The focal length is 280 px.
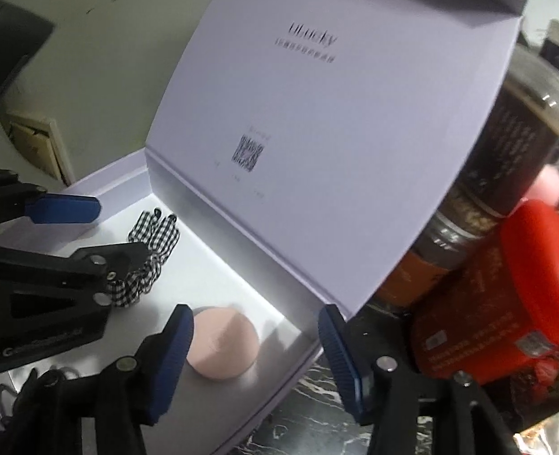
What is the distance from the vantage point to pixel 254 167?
183 mm

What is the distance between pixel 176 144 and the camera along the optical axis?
8.51 inches

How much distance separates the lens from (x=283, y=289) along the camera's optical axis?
7.36 inches

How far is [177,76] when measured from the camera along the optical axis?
0.687 ft

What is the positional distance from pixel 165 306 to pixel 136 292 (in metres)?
0.02

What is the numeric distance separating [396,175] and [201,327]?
0.15 m

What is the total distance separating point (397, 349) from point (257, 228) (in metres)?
0.15

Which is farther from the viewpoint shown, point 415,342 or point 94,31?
point 94,31

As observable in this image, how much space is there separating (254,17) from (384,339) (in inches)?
10.92

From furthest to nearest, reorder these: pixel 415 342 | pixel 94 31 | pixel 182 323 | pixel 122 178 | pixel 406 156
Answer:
pixel 94 31 > pixel 122 178 > pixel 415 342 > pixel 406 156 > pixel 182 323

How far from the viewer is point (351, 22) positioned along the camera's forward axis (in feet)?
0.45

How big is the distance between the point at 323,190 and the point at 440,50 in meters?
0.12

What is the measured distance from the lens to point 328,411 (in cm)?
16.3

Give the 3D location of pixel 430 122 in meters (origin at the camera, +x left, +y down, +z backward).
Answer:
(-0.083, -0.057, -0.126)

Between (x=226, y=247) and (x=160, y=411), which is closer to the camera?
(x=160, y=411)

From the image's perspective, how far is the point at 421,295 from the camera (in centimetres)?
18.0

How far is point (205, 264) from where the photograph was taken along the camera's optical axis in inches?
8.63

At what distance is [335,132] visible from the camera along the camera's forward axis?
0.15 m

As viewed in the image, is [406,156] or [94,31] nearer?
[406,156]

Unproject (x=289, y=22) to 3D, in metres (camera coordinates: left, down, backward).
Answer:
(-0.011, -0.144, -0.156)

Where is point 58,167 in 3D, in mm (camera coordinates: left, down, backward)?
(675, -195, -636)

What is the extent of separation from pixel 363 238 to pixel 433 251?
6.3cm

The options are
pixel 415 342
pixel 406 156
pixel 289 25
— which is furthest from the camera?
pixel 415 342
